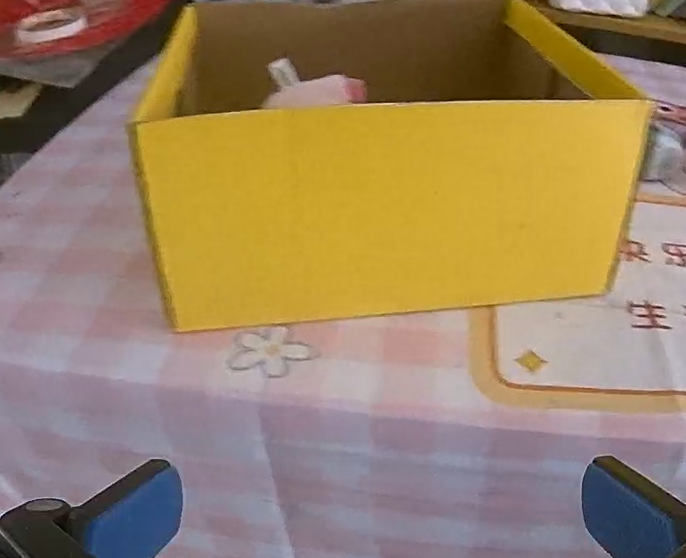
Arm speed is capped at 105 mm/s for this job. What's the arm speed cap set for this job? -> The arm speed is capped at 105 mm/s.
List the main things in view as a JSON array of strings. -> ["yellow cardboard box", "pink and white object inside the box", "checked tablecloth with a printed flower", "red round object with a white ring on it", "two blue and black gripper fingers"]
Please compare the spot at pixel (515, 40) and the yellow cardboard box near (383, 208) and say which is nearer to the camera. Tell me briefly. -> The yellow cardboard box near (383, 208) is nearer the lens.
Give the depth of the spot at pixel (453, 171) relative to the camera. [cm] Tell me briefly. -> It's 29.8 cm away.
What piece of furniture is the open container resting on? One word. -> Table
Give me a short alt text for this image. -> Open yellow box on a pink checked tablecloth
